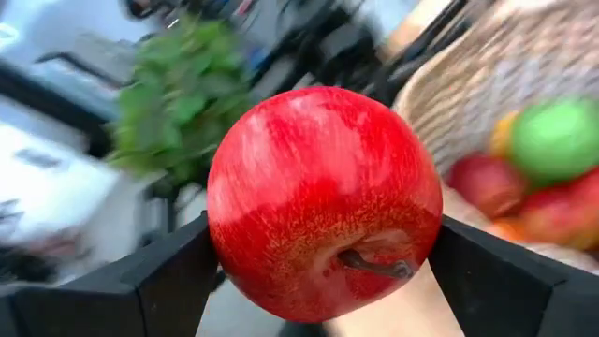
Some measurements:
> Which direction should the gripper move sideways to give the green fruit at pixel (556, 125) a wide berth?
Left
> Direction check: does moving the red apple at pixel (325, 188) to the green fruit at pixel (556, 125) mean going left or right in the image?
Right
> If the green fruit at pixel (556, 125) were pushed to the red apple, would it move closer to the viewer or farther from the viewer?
Closer
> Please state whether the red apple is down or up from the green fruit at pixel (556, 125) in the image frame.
Down
